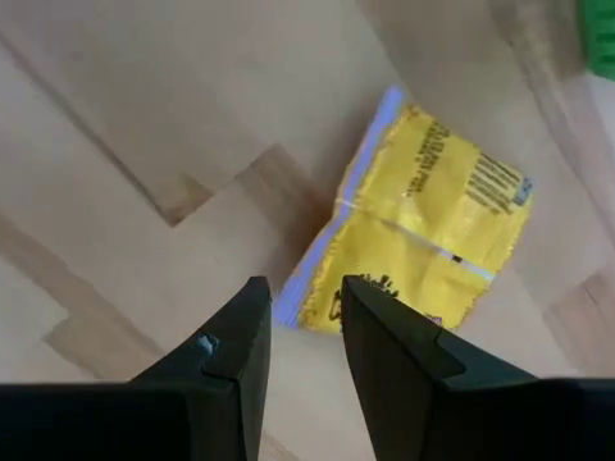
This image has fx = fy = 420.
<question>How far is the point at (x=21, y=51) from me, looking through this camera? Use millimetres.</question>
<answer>Looks like 107 mm.</answer>
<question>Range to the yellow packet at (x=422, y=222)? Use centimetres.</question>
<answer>Roughly 14.0 cm from the viewpoint.</answer>
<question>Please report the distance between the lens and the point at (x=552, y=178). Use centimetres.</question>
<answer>It's 16.5 cm away.</answer>
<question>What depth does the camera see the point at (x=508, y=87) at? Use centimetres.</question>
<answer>Estimated at 14.9 cm.</answer>
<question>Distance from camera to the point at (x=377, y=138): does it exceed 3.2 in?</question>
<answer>Yep</answer>
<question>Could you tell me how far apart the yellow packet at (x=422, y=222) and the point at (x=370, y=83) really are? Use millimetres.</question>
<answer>~48 mm</answer>
